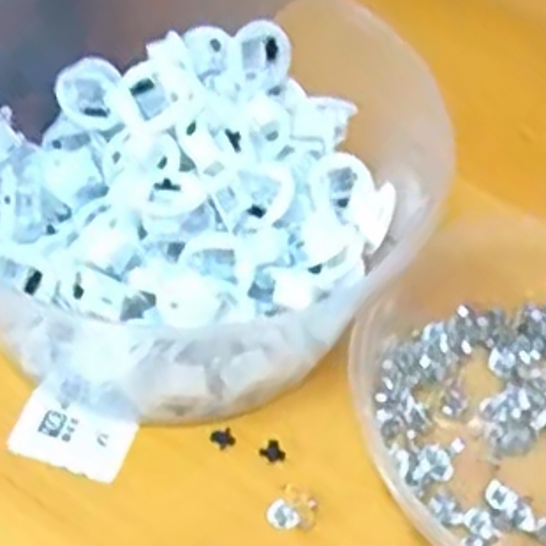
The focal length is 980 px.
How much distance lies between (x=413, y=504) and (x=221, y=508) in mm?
82

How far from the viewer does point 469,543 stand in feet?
1.322

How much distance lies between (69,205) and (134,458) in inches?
4.90

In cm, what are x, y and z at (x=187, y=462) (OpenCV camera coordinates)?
(-3.7, 8.1, 41.3)

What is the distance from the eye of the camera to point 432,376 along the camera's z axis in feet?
1.488

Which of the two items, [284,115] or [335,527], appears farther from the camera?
[284,115]

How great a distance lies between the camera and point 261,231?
437 mm

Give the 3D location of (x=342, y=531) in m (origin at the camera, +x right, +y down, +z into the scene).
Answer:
(0.029, 0.107, 0.400)

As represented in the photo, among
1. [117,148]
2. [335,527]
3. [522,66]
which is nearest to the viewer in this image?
[335,527]

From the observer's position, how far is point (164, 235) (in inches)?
16.86

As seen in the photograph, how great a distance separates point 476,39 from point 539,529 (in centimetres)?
30.5

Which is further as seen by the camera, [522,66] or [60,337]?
[522,66]

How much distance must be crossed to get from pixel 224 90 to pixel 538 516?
0.798 feet

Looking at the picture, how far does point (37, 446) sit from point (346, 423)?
134 millimetres

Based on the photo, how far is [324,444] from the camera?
424 mm

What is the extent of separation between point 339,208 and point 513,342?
10.6 centimetres

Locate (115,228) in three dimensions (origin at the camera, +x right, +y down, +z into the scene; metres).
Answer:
(-0.069, -0.019, 0.425)

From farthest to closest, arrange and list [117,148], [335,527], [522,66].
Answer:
[522,66], [117,148], [335,527]

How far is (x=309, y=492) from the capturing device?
0.410 metres

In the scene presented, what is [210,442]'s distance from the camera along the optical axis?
0.418 metres

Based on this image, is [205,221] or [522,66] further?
[522,66]

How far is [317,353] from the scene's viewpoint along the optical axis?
1.419 feet

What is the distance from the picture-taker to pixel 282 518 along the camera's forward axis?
399mm
